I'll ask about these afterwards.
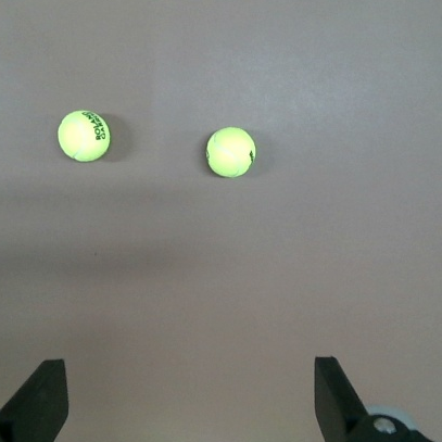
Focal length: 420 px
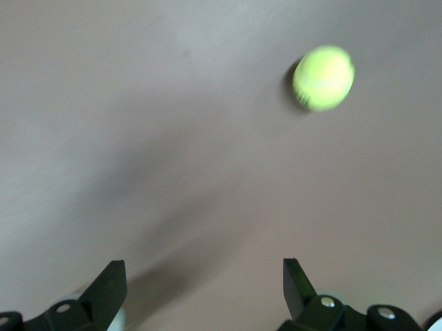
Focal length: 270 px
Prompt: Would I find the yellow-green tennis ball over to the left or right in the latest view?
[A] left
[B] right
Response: B

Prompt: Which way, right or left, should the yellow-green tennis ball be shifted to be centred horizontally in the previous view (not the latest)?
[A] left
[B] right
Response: B

